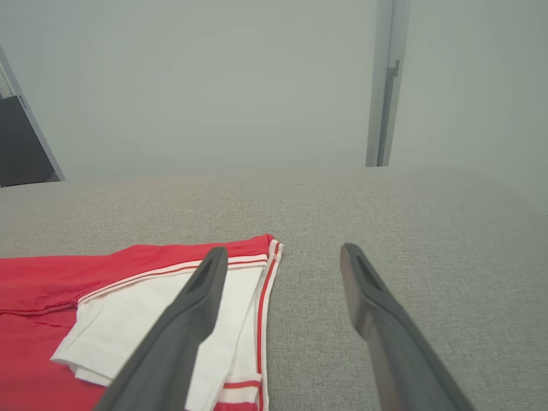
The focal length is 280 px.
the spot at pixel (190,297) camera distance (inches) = 3.1
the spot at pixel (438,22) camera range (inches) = 24.6
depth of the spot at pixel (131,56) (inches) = 28.9
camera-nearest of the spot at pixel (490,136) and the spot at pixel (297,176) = spot at pixel (297,176)
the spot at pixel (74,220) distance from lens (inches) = 15.1
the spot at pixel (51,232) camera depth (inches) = 14.2
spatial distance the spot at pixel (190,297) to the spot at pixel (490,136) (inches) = 35.1
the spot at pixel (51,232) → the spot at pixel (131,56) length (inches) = 21.9
